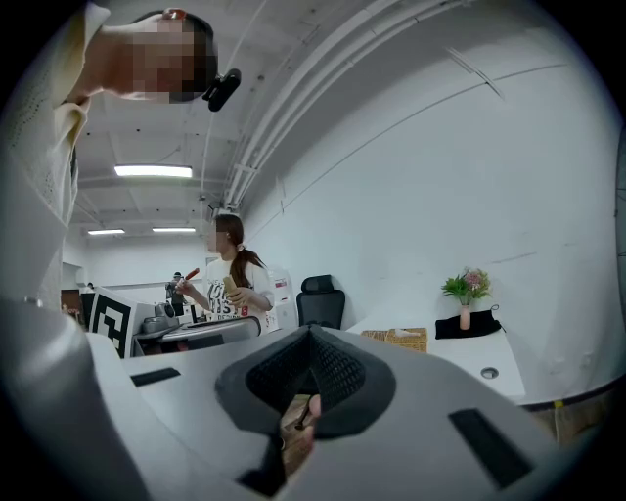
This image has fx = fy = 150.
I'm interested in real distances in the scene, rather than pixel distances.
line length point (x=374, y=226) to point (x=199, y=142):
299.7 centimeters.
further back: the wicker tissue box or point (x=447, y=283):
Point (x=447, y=283).
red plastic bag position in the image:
Not in frame.
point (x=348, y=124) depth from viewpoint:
112.3 centimeters.
